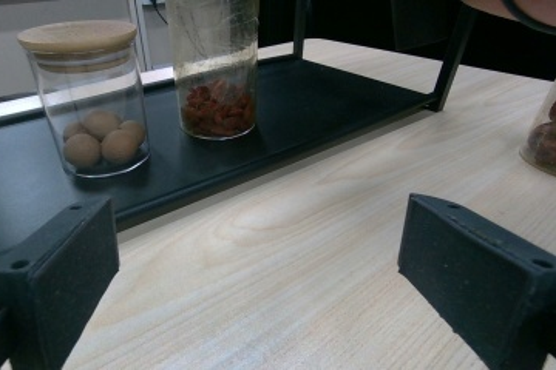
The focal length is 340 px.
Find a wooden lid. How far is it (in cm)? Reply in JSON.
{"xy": [82, 36], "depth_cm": 19.0}
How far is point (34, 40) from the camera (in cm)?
18.1
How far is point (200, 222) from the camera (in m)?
0.199
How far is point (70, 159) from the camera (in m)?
0.219
